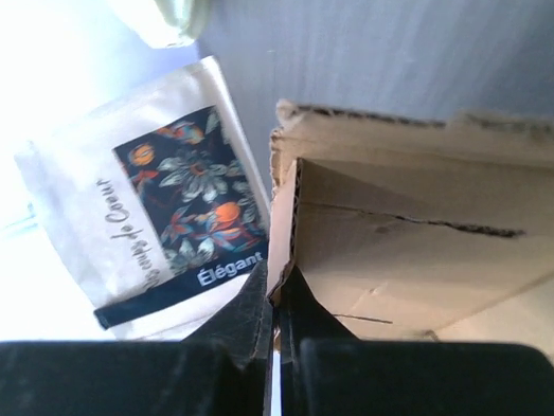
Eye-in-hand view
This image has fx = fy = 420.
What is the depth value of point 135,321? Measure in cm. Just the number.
53.1
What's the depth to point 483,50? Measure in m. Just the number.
0.118
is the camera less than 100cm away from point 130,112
Yes.
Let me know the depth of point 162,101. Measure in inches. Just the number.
19.6
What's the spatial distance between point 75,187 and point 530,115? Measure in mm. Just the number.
452
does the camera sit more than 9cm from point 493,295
Yes.
